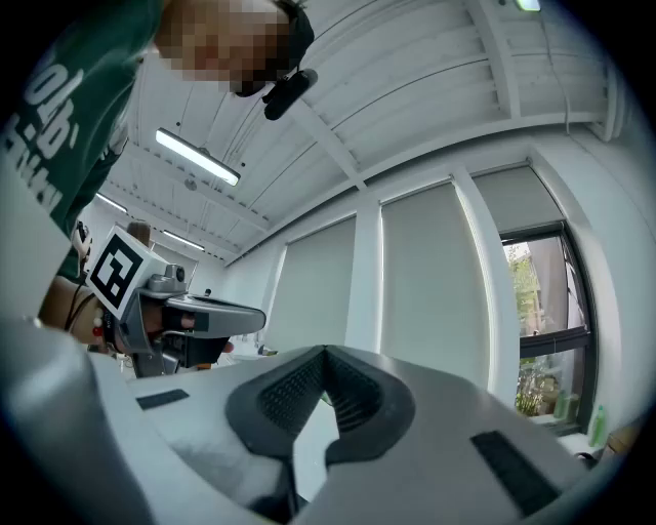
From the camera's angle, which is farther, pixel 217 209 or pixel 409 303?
pixel 217 209

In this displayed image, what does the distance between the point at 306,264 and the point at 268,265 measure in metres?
0.82

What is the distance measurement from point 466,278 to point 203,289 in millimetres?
5702

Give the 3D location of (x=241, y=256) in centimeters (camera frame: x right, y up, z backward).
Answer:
(-232.7, 20.8, -377.8)

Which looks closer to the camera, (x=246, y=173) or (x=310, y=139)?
(x=310, y=139)

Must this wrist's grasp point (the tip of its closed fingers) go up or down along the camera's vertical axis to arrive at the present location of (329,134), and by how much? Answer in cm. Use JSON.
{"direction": "up", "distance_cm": 122.8}

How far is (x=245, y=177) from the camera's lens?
1.73 metres

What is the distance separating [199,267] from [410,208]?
550.4 centimetres

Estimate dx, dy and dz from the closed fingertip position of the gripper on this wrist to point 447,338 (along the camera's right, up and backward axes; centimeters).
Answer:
(73.9, -40.7, -66.4)

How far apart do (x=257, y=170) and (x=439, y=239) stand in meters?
2.07

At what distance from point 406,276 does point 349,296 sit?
0.53m

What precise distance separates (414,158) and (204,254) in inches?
222.39

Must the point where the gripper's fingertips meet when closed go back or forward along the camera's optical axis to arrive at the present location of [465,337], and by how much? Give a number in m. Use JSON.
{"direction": "forward", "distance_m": 0.590}

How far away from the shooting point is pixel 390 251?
1.30 m

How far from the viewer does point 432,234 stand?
1093 mm

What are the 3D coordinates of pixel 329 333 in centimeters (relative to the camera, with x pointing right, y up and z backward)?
(0.1, -63.9, -136.2)

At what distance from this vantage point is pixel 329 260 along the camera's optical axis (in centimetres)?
174.4

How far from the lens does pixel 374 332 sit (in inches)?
40.78

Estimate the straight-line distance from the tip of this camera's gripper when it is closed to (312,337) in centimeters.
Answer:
153.5

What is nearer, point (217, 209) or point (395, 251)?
point (395, 251)

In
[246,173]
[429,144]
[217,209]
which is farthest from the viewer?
[217,209]

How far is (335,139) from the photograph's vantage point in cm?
121.7

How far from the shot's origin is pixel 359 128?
3.684ft

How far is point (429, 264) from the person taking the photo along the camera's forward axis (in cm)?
103.1

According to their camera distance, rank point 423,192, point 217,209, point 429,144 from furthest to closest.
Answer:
point 217,209 > point 423,192 > point 429,144

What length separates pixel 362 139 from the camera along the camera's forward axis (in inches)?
48.06

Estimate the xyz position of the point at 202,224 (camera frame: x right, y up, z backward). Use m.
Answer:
(-2.745, 0.881, -2.749)
